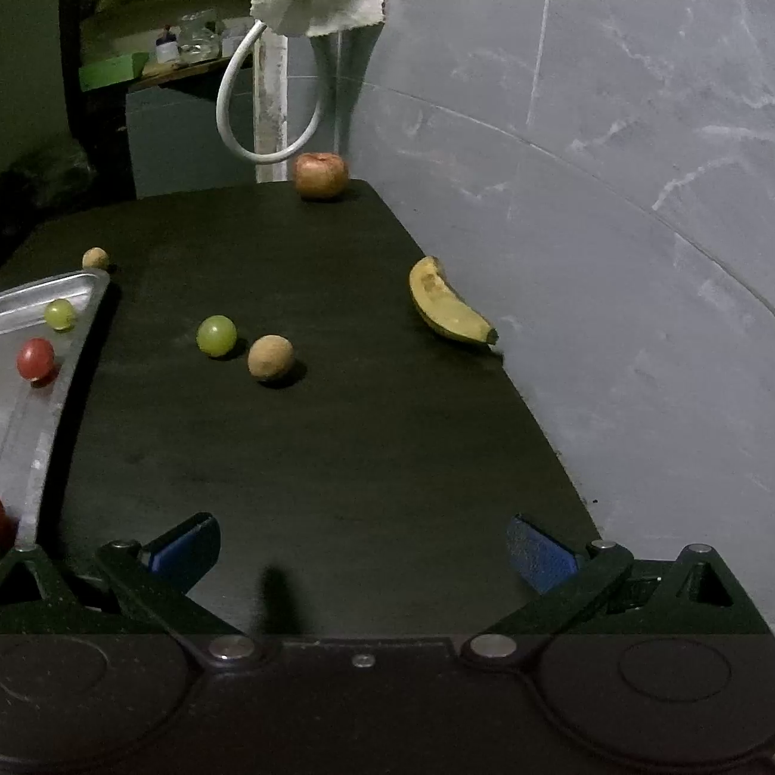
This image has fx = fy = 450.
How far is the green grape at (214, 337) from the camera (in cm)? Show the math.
True span ≈ 2.7 cm
Opposite edges: (203, 352), (229, 319)
Apparent span = √((229 - 203)² + (352 - 319)²) = 42 px
Depth = focal length · true span / apparent span = 450 · 2.7 / 42 = 28.9 cm
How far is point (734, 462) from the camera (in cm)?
12.6
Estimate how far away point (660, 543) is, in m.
0.168
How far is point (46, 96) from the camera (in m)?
1.156
